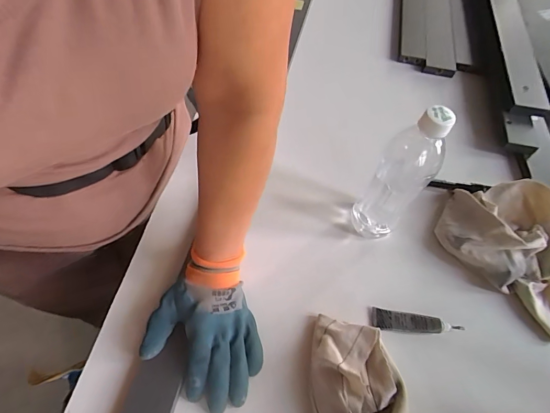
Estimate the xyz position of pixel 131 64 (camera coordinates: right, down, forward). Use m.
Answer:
(-0.084, -0.083, 0.206)

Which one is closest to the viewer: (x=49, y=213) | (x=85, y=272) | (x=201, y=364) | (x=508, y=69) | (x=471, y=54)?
(x=49, y=213)

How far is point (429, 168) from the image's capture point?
436mm

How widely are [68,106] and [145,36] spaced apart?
61mm

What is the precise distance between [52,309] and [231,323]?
41.3cm

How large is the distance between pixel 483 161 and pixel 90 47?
2.336 feet

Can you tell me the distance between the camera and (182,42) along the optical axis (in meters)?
0.216

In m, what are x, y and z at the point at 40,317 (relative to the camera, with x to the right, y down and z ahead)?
(-0.842, 0.397, 1.243)

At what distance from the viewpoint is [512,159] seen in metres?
0.674

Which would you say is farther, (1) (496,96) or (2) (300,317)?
(1) (496,96)

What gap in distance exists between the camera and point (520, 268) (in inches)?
20.36

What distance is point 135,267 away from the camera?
19.41 inches

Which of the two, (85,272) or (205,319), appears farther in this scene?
(85,272)

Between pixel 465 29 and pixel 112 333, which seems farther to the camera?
pixel 465 29

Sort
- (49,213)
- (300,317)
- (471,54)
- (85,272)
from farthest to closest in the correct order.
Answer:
(471,54), (85,272), (300,317), (49,213)

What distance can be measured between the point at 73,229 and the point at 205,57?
24.1 centimetres

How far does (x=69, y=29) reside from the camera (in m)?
0.176

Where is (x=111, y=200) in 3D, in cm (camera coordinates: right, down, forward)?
(-17.9, -0.6, 38.3)

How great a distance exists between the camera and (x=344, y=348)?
0.439 meters

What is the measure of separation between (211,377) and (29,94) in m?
0.340

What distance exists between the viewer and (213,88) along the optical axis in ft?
0.960

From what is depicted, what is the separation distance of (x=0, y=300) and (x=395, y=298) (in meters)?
1.366

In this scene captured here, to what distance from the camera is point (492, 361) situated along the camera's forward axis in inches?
18.44
